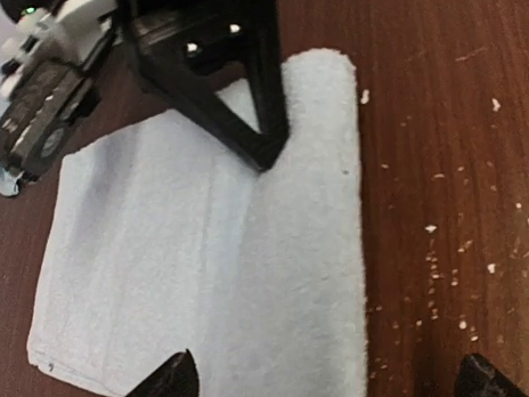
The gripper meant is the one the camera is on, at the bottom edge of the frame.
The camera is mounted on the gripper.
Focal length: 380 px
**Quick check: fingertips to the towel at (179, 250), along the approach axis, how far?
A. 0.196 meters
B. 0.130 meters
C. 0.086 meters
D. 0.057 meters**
C

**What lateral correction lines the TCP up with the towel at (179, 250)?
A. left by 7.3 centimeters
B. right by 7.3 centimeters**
A

